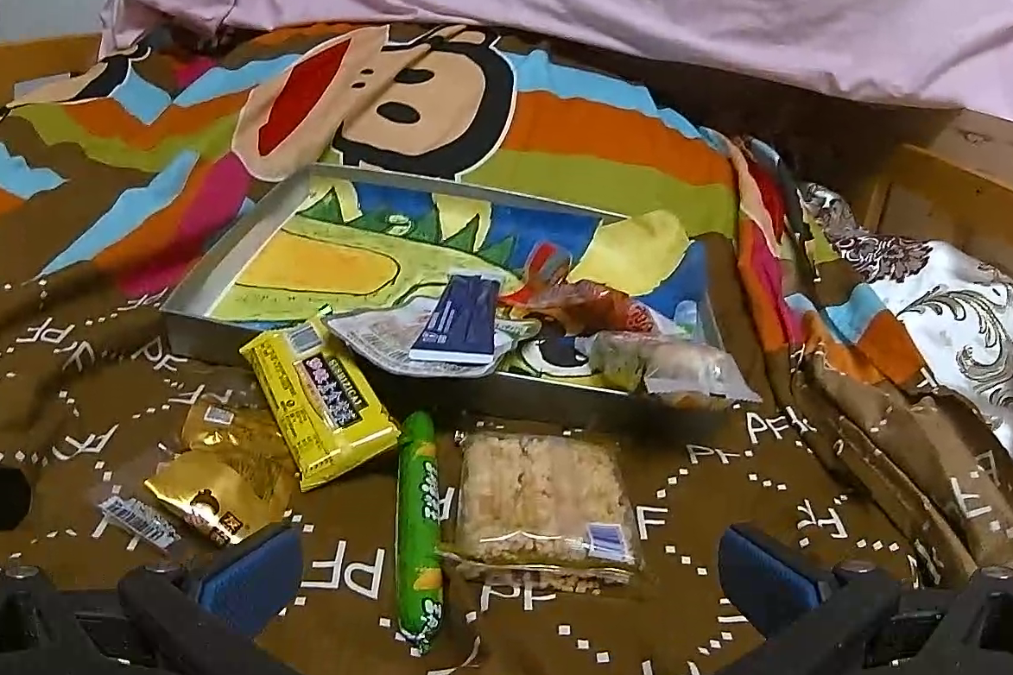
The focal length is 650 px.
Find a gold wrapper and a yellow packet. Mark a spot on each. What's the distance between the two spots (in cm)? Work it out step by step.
Gold wrapper: pixel (223, 478), depth ≈ 25.0 cm
Yellow packet: pixel (322, 405), depth ≈ 31.1 cm
Gap in the image plane ≈ 4.0 cm
Depth gap = 31.1 - 25.0 = 6.1 cm
Distance = sqrt(gap in the image plane^2 + depth gap^2) = sqrt(4.0^2 + 6.1^2) = 7.3 cm
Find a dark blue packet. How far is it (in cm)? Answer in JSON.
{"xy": [456, 318], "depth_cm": 39.0}
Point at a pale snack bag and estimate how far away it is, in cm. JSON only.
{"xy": [676, 366], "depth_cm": 29.8}
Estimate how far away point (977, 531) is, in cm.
23.1
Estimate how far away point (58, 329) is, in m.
0.335
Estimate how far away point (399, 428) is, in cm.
30.6
